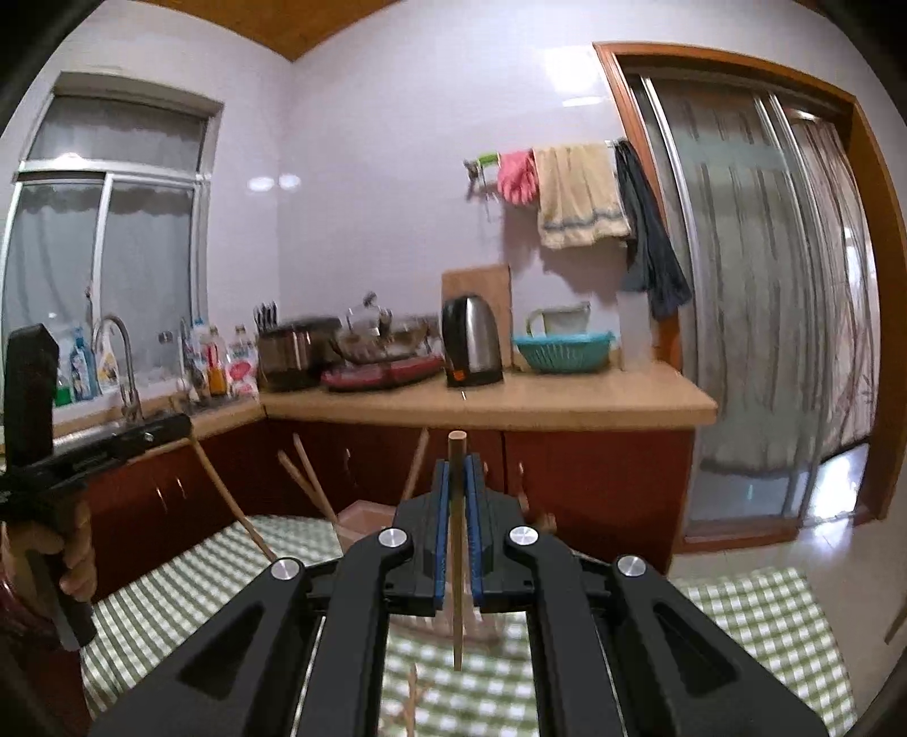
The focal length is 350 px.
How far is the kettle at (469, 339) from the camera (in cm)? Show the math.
True size ≈ 13.6 cm
Opposite edges: (444, 343), (498, 336)
Size in the image = √((498 − 444)² + (343 − 336)²) = 54 px
Depth = focal length × true size ÷ size in the image = 350 × 13.6 ÷ 54 = 88.1 cm
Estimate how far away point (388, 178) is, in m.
1.272
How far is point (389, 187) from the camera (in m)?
1.277
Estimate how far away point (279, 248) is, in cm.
157.9
